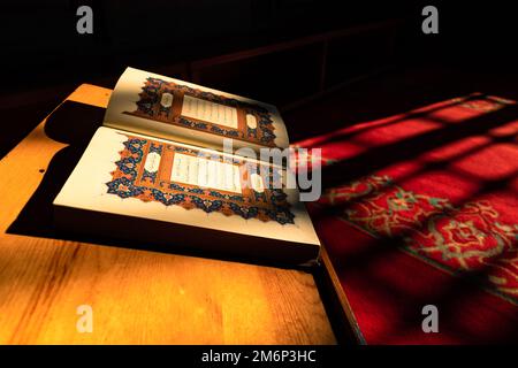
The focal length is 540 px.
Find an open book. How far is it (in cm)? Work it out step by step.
Position in the image: (188, 174)
Endpoints: (89, 146), (305, 211)
Size in the image = sqrt((305 - 89)^2 + (211 - 146)^2) = 226 px
True size ≈ 22.5 cm
Depth = focal length * true size / size in the image = 540 * 22.5 / 226 = 53.8 cm
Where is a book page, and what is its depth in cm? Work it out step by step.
Position in the image: (183, 186)
Endpoints: (77, 166), (307, 216)
Size in the image = sqrt((307 - 77)^2 + (216 - 166)^2) = 235 px
True size ≈ 23.0 cm
Depth = focal length * true size / size in the image = 540 * 23.0 / 235 = 52.9 cm
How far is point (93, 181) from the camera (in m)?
0.493
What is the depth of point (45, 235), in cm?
49.1
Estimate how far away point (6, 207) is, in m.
0.522
